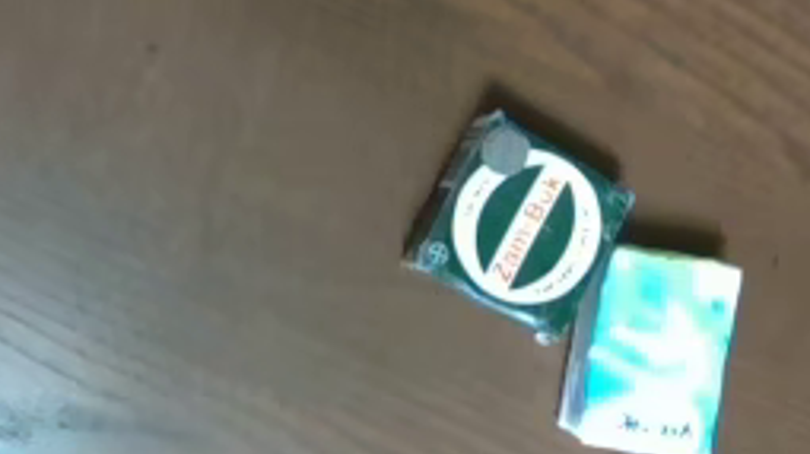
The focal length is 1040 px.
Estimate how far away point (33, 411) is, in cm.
38.1
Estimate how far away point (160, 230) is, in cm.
38.7
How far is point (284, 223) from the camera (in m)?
0.392
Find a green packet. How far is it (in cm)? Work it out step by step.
Pixel: (516, 230)
Opposite edges: (440, 181), (595, 269)
Size in the image = sqrt((595 - 440)^2 + (269 - 181)^2) = 178 px
Real size ≈ 6.6 cm
Distance from the camera = focal length * real size / size in the image = 1040 * 6.6 / 178 = 38.6 cm
